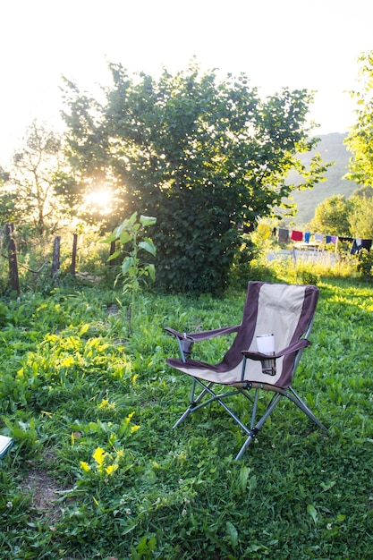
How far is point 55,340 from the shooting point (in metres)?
3.76

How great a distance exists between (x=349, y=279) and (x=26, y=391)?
9883mm

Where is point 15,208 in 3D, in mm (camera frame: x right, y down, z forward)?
(-5312, -2211, 13047)

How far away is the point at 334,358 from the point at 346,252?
30.2 feet

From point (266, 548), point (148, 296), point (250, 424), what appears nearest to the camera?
point (266, 548)

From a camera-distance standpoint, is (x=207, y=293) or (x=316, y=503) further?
(x=207, y=293)

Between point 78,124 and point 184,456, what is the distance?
6283 mm

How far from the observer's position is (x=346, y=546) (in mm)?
1785

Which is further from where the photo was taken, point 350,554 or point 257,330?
point 257,330

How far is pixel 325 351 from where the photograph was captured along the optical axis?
4082 millimetres

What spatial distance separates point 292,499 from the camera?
204 centimetres

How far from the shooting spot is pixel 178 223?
22.8 ft

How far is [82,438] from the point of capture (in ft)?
7.84

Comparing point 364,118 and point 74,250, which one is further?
point 364,118

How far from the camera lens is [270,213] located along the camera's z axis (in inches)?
293

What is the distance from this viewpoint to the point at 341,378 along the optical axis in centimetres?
338

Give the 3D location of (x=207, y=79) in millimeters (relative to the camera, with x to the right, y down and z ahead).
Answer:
(336, -3284, 6863)

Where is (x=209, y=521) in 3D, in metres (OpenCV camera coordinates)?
(0.10, 1.07, 1.85)

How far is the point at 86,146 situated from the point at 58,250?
218cm

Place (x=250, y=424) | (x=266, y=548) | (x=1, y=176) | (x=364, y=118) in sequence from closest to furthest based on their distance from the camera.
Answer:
(x=266, y=548)
(x=250, y=424)
(x=364, y=118)
(x=1, y=176)

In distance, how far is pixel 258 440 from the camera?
250 centimetres

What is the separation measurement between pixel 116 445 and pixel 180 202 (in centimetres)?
524

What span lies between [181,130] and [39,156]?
7860 millimetres
